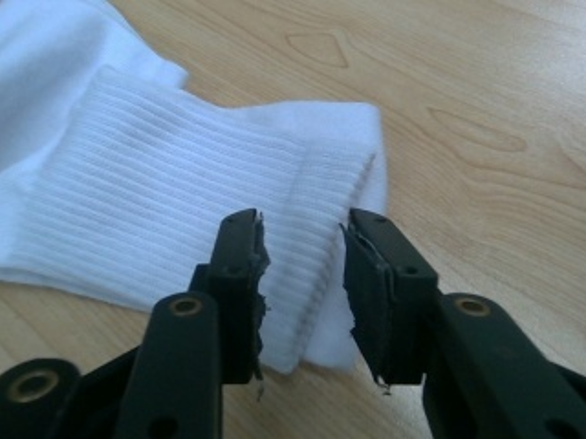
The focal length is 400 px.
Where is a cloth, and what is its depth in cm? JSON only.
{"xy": [119, 161], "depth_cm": 13.7}
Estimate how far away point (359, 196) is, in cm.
11.4
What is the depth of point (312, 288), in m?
0.098
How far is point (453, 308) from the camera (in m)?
0.069
